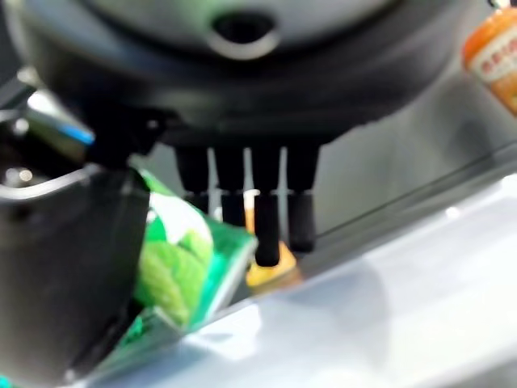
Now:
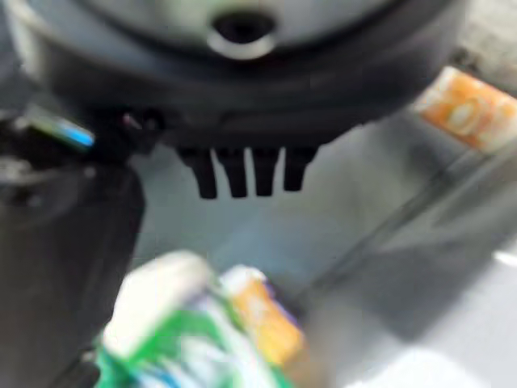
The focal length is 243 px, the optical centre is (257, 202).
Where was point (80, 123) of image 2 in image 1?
on the gripper
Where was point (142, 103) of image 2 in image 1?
on the gripper
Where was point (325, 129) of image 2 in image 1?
on the gripper
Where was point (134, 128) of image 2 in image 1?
on the gripper
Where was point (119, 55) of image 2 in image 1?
on the gripper
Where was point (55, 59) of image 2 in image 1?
on the gripper
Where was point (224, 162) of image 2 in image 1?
on the gripper
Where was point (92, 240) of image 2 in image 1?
on the gripper
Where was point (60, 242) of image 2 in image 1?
on the gripper
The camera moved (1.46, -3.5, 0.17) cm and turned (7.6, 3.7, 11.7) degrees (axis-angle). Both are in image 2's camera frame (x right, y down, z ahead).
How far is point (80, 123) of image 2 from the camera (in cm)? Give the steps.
Same point in image 1: it moves with the camera, so can't triangulate
Estimated depth ≈ 5.7 cm
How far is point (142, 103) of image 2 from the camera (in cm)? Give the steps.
Same point in image 1: it moves with the camera, so can't triangulate
Estimated depth ≈ 5.4 cm
